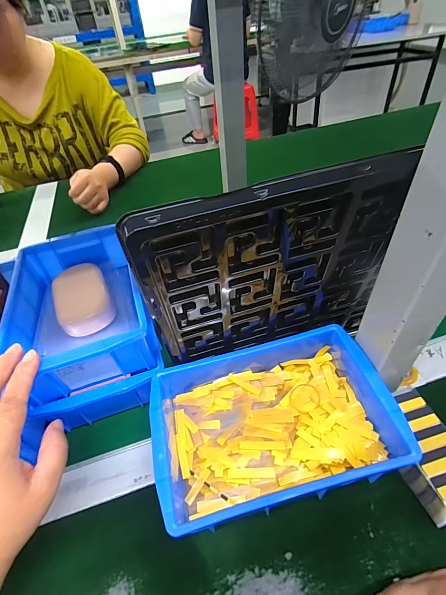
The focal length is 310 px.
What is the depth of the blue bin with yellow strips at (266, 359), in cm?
29.3
